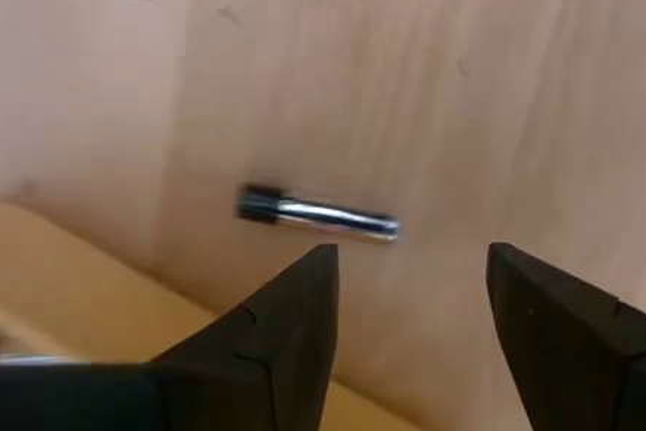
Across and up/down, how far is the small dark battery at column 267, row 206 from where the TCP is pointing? 0.040 m left, 0.005 m up
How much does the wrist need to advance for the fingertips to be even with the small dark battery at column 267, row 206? 0.024 m
